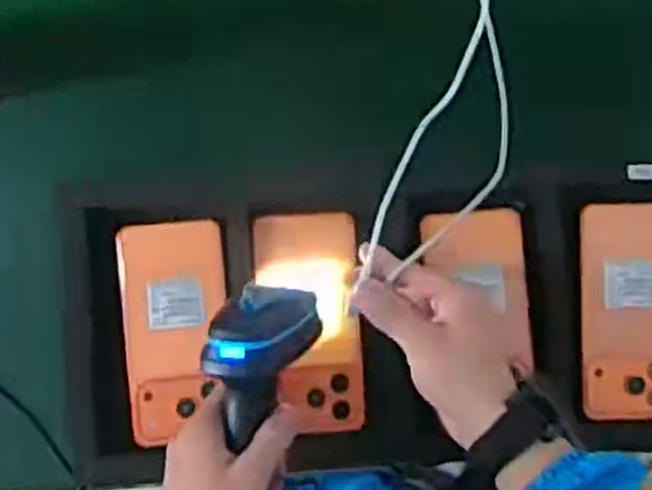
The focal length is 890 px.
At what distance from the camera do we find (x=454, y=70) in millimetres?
612

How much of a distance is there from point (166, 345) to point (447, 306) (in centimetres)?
22.3

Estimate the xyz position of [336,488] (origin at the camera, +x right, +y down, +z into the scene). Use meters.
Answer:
(0.009, 0.197, 0.719)

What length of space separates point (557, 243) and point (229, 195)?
0.249 meters

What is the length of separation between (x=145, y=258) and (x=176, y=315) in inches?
1.89

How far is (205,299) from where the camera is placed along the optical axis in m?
0.670

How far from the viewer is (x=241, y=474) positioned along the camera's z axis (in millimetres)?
523

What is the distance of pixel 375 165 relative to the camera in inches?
25.56

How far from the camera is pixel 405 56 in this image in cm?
63.1

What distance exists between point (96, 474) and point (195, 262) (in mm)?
170

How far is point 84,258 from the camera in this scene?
647 millimetres

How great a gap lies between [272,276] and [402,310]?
128 millimetres

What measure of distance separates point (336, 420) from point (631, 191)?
282mm

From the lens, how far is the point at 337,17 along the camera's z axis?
2.131 feet

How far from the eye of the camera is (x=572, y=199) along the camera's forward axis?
660 millimetres

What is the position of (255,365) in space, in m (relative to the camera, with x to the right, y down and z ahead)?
(-0.043, 0.074, 0.545)

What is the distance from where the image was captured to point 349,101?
2.147ft

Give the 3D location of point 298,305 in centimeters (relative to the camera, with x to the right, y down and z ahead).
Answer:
(-1.7, 3.8, 56.4)
